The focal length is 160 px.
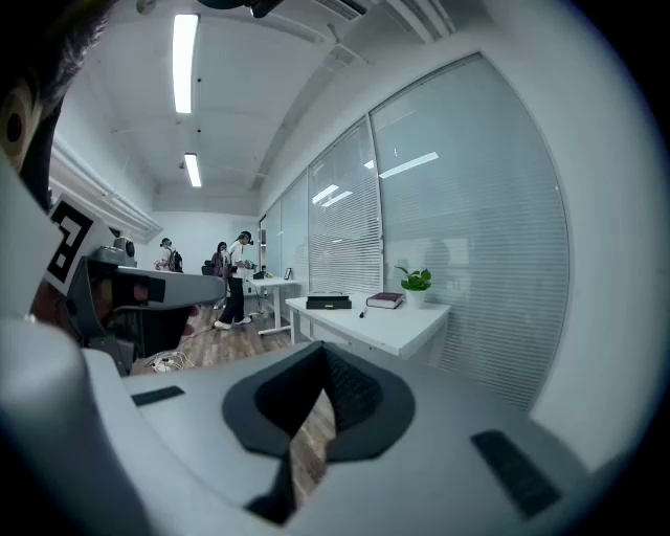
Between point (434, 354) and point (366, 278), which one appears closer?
point (434, 354)

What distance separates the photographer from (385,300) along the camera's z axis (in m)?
0.794

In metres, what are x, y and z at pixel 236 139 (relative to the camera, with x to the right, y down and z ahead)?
(-1.805, -2.482, 2.326)

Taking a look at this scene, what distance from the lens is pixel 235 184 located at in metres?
3.985

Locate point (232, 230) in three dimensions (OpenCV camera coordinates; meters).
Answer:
(-2.757, -1.024, 4.103)

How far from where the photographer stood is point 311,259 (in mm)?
2004

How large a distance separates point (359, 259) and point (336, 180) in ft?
2.959

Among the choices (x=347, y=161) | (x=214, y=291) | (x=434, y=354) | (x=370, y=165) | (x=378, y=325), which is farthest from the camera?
(x=347, y=161)

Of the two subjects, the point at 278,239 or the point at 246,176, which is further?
the point at 246,176

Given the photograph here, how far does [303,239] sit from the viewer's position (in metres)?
2.179

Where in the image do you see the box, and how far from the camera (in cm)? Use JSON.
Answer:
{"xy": [329, 303], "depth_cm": 80.4}

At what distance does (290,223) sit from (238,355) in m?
2.068

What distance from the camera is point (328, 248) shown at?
1703 millimetres

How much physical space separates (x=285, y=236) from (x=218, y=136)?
2.424m

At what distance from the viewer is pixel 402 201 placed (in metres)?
0.978

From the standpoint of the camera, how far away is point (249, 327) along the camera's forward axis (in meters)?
2.367

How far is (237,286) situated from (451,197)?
2.850m

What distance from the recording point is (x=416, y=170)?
0.868m
